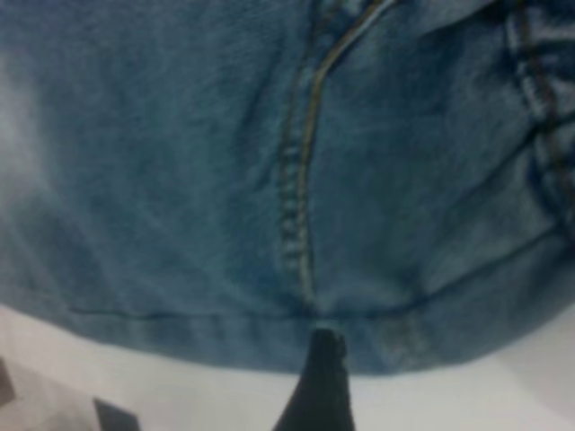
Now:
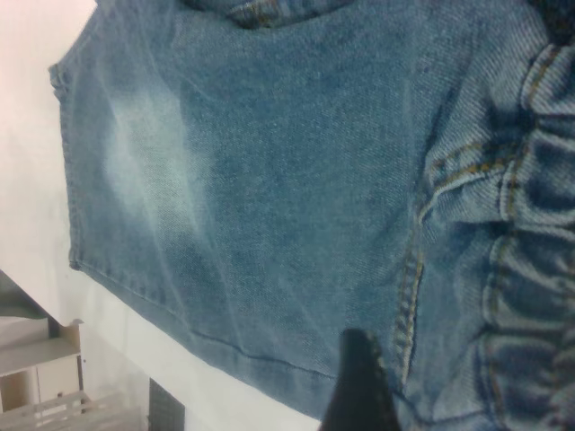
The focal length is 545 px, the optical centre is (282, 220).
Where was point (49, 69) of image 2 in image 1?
out of view
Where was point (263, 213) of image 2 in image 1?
[111, 142]
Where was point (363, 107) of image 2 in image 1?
out of view
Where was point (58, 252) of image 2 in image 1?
out of view
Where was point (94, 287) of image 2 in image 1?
out of view
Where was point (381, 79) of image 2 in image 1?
out of view
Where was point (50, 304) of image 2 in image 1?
out of view
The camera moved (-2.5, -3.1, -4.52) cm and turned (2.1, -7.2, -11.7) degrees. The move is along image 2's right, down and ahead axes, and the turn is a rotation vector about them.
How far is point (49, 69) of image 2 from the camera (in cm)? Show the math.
Match in image 1: out of view, so can't triangulate
Estimated depth ~ 55.0 cm
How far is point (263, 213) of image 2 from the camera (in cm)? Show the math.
Match in image 1: (111, 142)
Lens distortion: small
Without the rotation = (111, 142) rotated by (-2.1, 7.2, 11.7) degrees = (200, 139)
Shift in y = 139 - 213 = -74 px
Pixels from centre = 139 - 220 = -81 px
Depth = (focal length * move down - pixels from centre * move ahead) / shift = (545 * (-3.1) - (-81) * (-4.52)) / (-74) = (-1689.5 - 366.12) / (-74) = -2055.62 / (-74) = 27.8 cm
